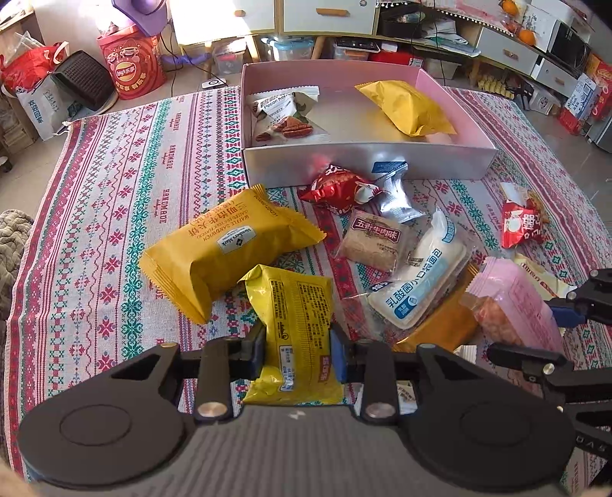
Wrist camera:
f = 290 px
Q1. Starting at the pecan packet located at (285,116) in the picture, which horizontal direction leads toward the silver packet located at (394,193), right or left?
A1. right

Q2. From the camera's view, the space between the red packet located at (337,189) and the big yellow waffle pack located at (226,252) lies on which side of the big yellow waffle pack located at (226,252), left or right?
A2. right

Q3. Suppose I mirror this picture across its vertical axis. Would the white bread pack located at (425,271) then appear on the left or right?
A3. left

